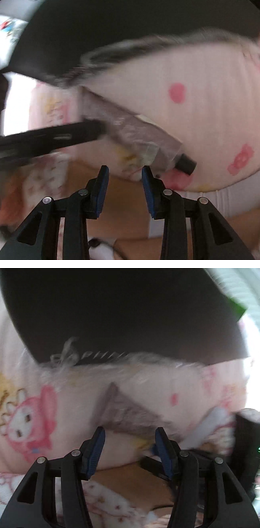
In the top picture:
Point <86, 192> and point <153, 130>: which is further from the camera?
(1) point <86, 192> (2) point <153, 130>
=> (2)
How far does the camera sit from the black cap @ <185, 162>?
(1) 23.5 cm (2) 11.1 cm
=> (2)
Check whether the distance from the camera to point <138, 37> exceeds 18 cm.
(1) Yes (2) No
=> (2)
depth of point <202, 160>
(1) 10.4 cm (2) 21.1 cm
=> (1)
